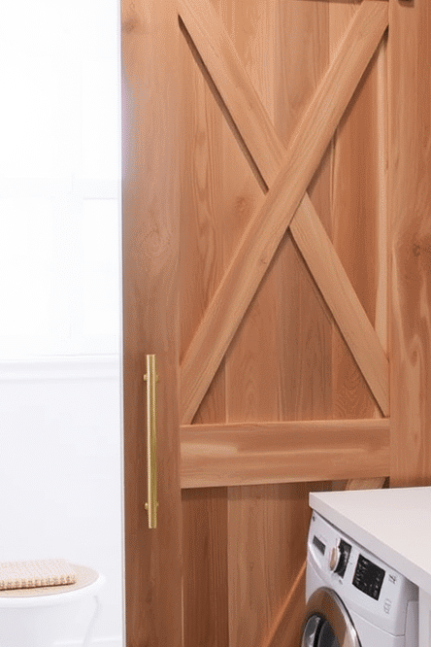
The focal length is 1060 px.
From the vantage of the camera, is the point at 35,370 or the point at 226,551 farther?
the point at 35,370

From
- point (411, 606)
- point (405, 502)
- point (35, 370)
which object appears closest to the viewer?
point (411, 606)

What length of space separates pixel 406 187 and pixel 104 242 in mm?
1796

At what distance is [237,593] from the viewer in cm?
250

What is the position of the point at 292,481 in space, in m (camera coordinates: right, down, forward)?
(0.19, 0.38, 2.52)

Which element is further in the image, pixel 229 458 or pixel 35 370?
pixel 35 370

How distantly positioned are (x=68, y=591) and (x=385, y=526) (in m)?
1.71

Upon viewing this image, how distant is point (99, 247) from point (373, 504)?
2080 mm

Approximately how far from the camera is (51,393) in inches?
157

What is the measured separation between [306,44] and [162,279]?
66 centimetres

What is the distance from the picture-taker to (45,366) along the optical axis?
398 cm

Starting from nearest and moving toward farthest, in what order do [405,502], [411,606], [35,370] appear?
[411,606]
[405,502]
[35,370]

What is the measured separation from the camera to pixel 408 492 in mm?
2459

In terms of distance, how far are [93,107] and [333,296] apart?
189cm

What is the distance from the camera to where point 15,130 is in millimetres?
4037

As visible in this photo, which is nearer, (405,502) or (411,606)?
(411,606)

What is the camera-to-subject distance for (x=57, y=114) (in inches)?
160

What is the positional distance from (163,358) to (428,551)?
830 millimetres

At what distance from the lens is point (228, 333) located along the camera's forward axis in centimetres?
247

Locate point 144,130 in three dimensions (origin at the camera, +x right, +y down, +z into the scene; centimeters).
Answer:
(-16, -43, 241)

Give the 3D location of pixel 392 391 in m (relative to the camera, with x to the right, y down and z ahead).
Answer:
(0.43, 0.17, 2.55)

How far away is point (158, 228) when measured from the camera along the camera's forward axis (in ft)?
7.96

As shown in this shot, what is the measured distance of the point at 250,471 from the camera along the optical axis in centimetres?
248
